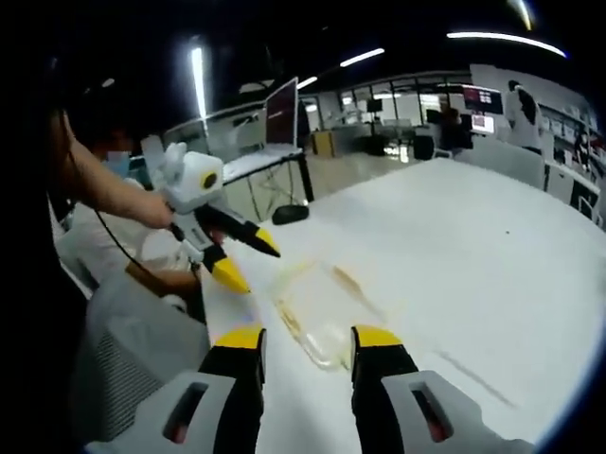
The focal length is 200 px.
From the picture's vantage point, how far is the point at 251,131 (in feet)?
16.31

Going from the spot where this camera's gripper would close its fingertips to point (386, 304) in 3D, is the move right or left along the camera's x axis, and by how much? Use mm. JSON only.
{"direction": "right", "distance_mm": 99}

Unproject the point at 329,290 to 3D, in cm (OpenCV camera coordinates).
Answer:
(3.6, 8.7, 29.3)

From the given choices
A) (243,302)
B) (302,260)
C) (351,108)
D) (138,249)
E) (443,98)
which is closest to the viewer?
(243,302)

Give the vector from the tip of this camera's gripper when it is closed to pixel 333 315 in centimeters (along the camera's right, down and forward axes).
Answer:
(2.6, 5.5, 12.5)

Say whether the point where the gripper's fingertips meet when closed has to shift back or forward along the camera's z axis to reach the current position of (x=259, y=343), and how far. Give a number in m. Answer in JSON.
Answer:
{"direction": "back", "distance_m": 0.046}

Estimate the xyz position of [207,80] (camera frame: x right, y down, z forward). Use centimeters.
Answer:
(-220.9, -344.1, 311.9)

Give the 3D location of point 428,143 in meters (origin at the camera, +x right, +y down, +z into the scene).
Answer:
(2.214, -1.636, 2.869)

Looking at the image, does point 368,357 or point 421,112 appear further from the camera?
point 421,112

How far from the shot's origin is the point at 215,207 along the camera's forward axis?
263mm

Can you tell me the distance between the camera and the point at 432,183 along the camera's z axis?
1.874 feet

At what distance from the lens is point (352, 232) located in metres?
0.42

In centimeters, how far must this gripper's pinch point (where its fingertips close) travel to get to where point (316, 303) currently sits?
15.6

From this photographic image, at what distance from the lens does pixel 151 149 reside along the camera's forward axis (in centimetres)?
395.6

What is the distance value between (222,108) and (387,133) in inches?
175.17

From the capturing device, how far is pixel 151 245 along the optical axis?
1.849 feet

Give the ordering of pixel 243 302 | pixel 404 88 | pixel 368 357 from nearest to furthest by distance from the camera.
1. pixel 368 357
2. pixel 243 302
3. pixel 404 88

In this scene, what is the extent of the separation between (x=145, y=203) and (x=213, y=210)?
0.10 metres

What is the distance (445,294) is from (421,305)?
45 millimetres

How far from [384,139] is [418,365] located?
5205 mm

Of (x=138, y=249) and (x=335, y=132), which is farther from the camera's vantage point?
(x=335, y=132)

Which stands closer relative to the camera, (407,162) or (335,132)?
(407,162)

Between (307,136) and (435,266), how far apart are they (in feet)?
18.77

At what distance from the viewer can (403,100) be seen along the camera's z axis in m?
3.97

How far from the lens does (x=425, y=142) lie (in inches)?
116.68

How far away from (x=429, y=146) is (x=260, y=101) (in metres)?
4.46

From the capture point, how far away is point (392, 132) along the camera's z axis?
4.24 meters
